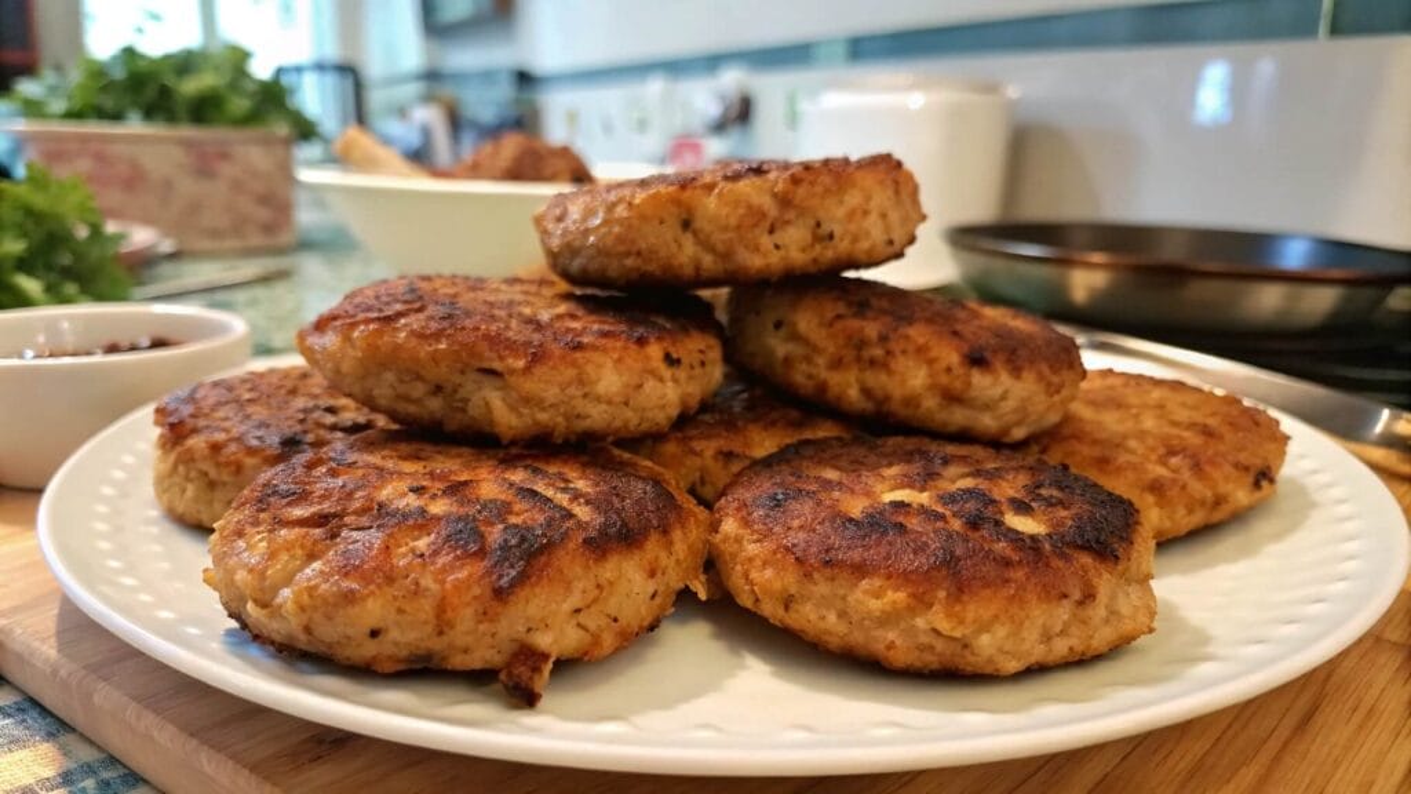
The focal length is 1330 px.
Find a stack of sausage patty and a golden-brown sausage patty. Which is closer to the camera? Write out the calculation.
Stack of sausage patty: pixel (648, 428), depth ≈ 25.9 cm
Golden-brown sausage patty: pixel (456, 554), depth ≈ 22.0 cm
Compare the depths: 22.0 < 25.9
Answer: golden-brown sausage patty
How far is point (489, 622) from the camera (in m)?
0.217
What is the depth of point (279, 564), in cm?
22.3
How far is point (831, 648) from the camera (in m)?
0.226
